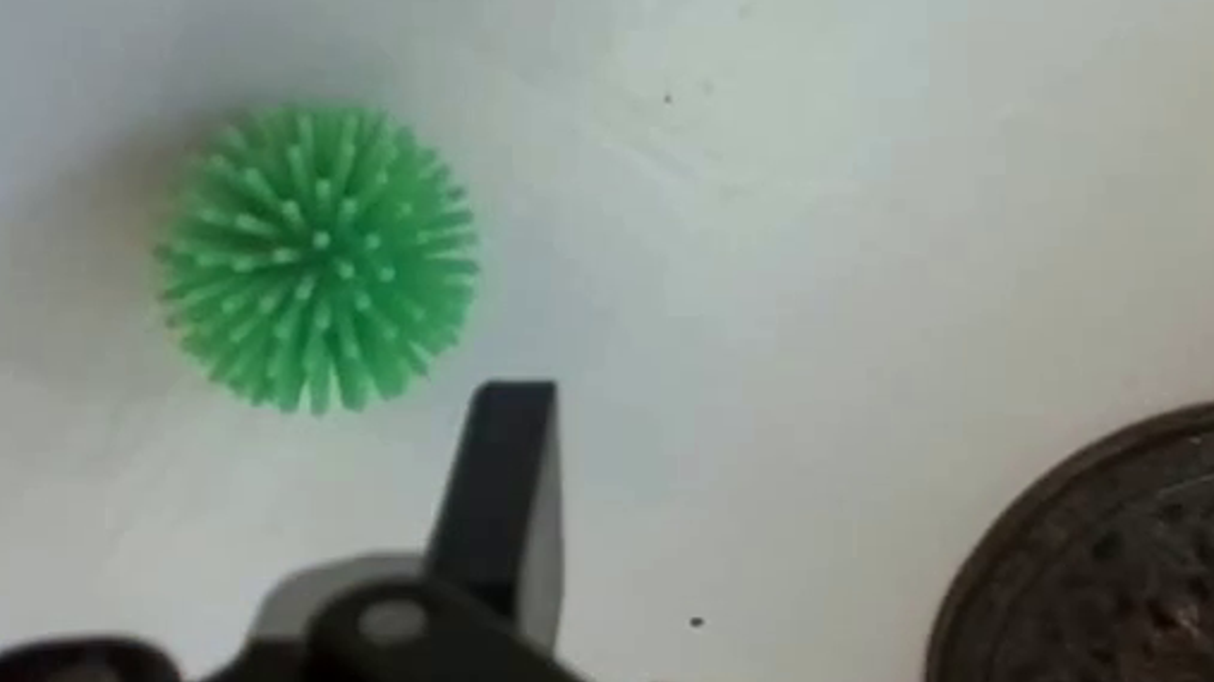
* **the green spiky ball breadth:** 1.4 inches.
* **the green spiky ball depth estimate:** 7.8 inches.
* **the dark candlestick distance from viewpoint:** 11.2 inches.
